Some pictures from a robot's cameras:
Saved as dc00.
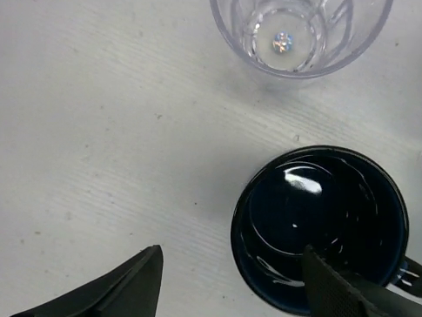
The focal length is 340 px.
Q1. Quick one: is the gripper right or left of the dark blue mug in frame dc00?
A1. left

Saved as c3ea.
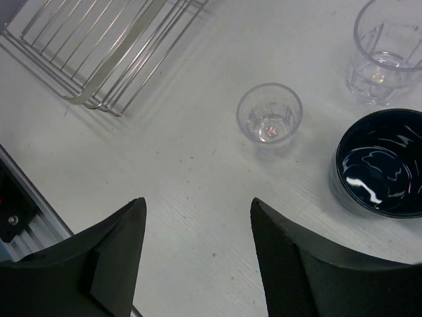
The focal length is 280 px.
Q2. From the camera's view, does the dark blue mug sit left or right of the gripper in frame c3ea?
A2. right

